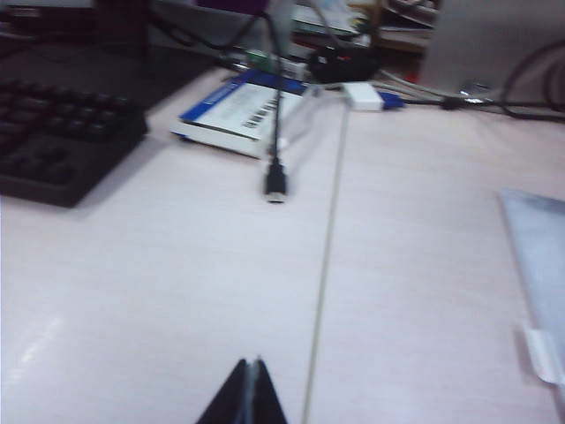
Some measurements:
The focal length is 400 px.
[request] the camera and the point at x=210, y=389 less than 10 centimeters apart?
[reply] No.
[request] From where this photo was taken, how far away is the point at x=441, y=335? Measure in centimeters. Number only.
[reply] 26.2
[request] Give an estimate of the distance between the point at x=210, y=389 and the point at x=441, y=335. Measure in centimeters. Number only.
[reply] 14.9
[request] Compare the depth of the point at x=538, y=84 and the point at x=379, y=319; which is closer to the camera?
[reply] point at x=379, y=319
[request] What distance is the point at x=181, y=285 from the camera at? Measure in centimeters. Number only.
[reply] 27.1
[request] Work out how far the point at x=241, y=60 is from the camera's viewpoint. Measure in centimeters. Number only.
[reply] 60.0
